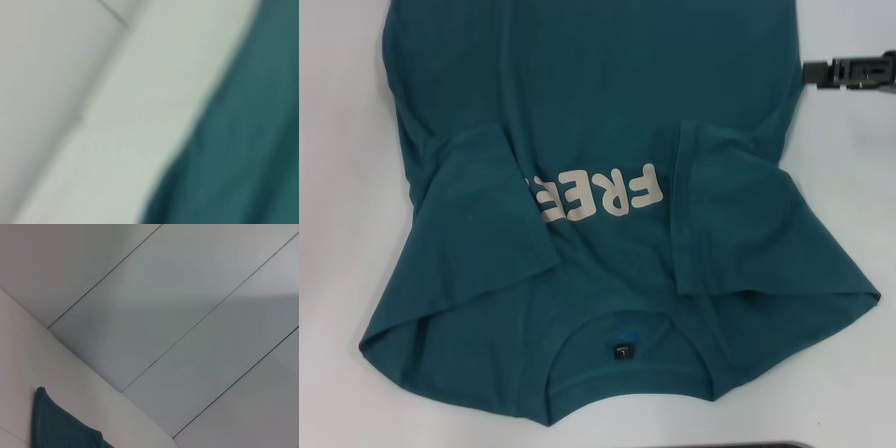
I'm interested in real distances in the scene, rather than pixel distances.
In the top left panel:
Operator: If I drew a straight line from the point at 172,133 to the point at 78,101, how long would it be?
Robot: approx 35.7 centimetres
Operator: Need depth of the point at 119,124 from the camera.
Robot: It's roughly 87.4 centimetres from the lens.
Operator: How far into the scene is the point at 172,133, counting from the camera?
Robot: 73.1 centimetres, roughly.
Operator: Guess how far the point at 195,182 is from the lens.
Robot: I'd say 61.9 centimetres.
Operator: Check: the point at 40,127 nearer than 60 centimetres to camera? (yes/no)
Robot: no
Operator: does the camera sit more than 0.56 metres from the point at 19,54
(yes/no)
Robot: yes
